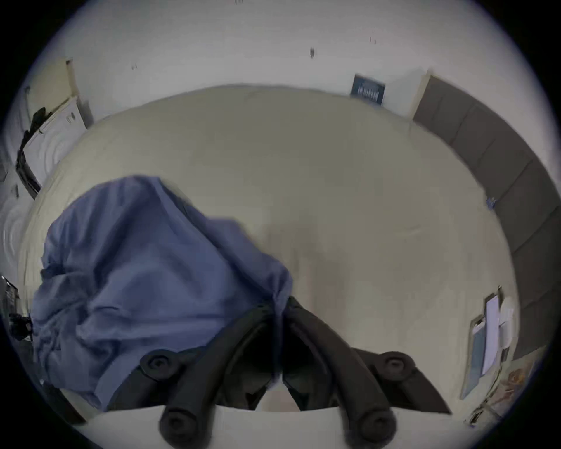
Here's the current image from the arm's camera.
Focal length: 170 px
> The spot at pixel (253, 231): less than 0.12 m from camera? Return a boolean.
false
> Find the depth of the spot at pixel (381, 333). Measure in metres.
0.114 m
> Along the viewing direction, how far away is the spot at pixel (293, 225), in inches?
6.4 in
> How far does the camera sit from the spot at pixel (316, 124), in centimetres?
29.9 cm
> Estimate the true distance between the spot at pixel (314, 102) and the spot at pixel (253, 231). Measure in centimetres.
48.0 cm
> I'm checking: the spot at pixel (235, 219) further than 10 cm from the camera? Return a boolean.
true
